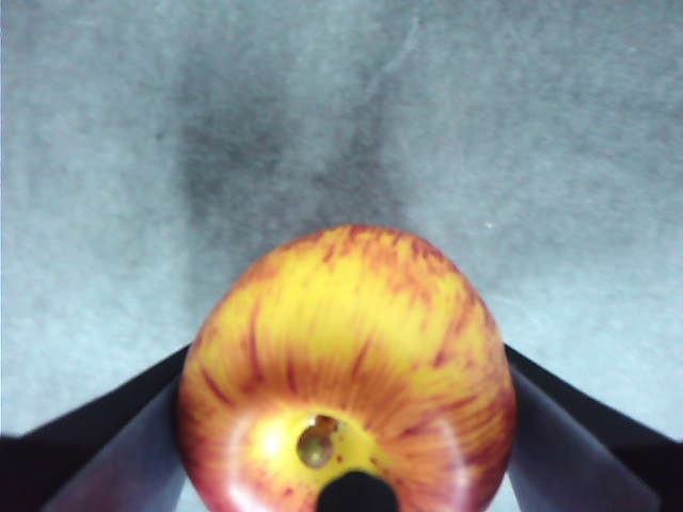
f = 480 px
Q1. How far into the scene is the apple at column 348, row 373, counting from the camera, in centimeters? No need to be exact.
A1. 8 cm

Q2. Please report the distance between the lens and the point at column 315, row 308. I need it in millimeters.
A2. 82 mm

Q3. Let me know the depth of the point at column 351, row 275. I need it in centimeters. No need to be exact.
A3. 9 cm

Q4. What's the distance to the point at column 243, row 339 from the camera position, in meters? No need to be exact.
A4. 0.08 m

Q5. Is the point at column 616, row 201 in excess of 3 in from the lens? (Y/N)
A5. Y

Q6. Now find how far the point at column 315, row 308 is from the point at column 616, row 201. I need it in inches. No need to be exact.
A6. 4 in

